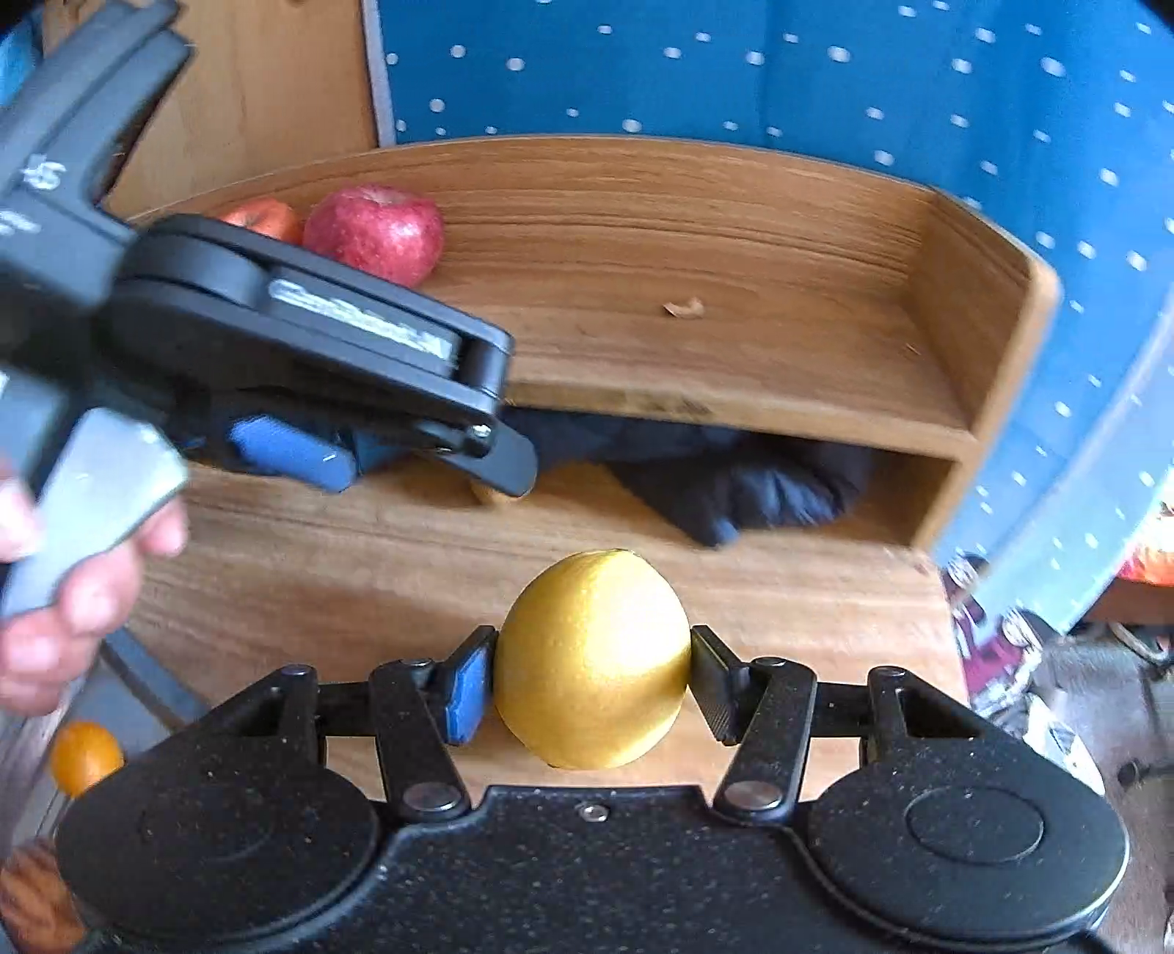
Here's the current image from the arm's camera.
how wide the lemon near (593, 643) is (centimetres)?
Answer: 4.6
Estimate how far from the lens the lemon near (593, 643) is. (in centimetres)
Answer: 11.6
